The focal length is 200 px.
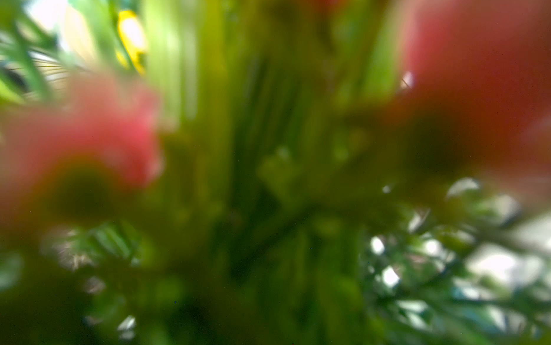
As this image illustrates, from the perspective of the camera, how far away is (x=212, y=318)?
0.217 feet

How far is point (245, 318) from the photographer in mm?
69

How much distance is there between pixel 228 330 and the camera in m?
0.06

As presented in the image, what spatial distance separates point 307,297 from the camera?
0.08m

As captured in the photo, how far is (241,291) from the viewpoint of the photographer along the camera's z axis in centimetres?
7.4

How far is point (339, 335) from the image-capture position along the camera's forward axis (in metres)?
0.07

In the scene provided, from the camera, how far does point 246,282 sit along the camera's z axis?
0.07m

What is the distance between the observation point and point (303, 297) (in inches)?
3.03
